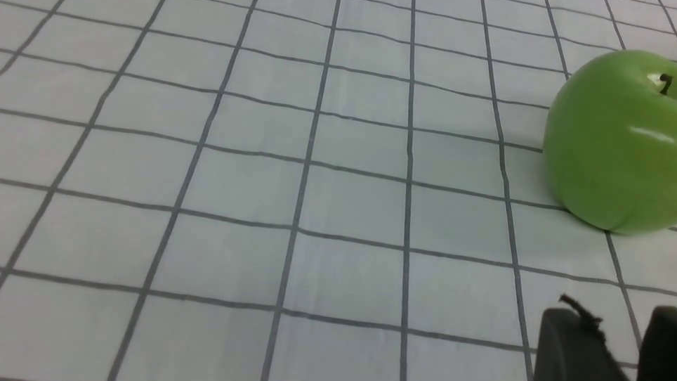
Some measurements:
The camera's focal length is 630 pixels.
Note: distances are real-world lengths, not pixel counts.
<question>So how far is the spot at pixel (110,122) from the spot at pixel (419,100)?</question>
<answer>Around 6.1 inches.</answer>
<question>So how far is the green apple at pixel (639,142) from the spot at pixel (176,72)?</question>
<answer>Around 8.6 inches.</answer>
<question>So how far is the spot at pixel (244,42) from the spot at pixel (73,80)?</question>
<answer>Around 3.6 inches.</answer>
